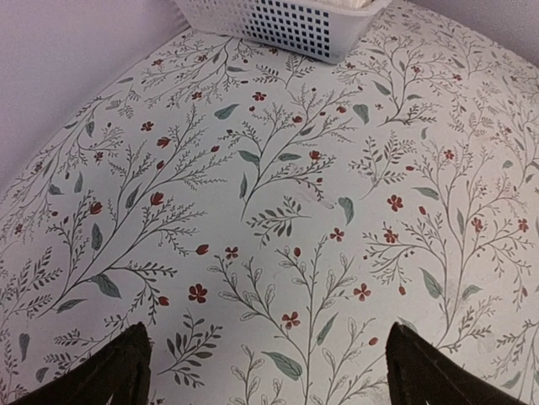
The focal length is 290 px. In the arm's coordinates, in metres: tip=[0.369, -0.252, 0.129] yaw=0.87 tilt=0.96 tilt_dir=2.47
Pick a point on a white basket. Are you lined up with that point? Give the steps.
White basket: pixel (321, 31)
Spot straight below the gripper: (276, 346)
Error right in the picture ~ 0.061 m
Error up in the picture ~ 0.322 m
Picture right, in the arm's axes = (cos(yaw), sin(yaw)) = (cos(0.87), sin(0.87)) = (0.645, 0.764)
Picture up, in the arm's axes = (-sin(yaw), cos(yaw)) = (-0.764, 0.645)
Move = error right * picture right + error up * picture up = 0.061 * (0.645, 0.764) + 0.322 * (-0.764, 0.645) = (-0.207, 0.254) m
Target = tip + move = (0.369, -0.252) + (-0.207, 0.254) = (0.162, 0.002) m
Distance to move = sqrt((-0.207)**2 + 0.254**2) = 0.328 m
Lined up (within 0.02 m)? 0.328 >= 0.02, so no
